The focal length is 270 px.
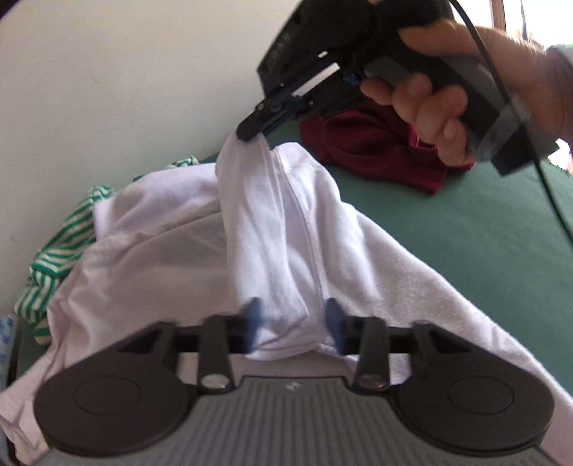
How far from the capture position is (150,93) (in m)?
0.341

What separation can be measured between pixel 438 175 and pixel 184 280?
0.272 metres

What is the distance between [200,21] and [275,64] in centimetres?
32.5

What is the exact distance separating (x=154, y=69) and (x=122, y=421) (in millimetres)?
456

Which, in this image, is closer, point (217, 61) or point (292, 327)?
point (292, 327)

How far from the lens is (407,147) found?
27.9 centimetres

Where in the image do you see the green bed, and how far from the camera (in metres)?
[466, 251], 0.189 metres

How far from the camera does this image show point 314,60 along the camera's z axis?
0.471 ft

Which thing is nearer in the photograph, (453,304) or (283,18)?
(453,304)

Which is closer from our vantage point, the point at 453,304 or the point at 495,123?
the point at 495,123

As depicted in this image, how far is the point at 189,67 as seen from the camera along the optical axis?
350mm

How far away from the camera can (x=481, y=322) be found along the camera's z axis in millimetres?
131

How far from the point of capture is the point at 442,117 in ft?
0.388

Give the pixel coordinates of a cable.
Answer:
(537, 161)

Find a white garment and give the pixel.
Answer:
(272, 222)

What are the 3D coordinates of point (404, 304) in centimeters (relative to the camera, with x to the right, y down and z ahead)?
(7.2, 4.1, 16.0)

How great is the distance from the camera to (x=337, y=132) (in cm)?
33.5

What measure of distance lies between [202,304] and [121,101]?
0.360 m

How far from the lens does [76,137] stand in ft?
0.998

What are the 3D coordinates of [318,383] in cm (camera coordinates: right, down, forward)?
(0.6, 3.6, 6.0)
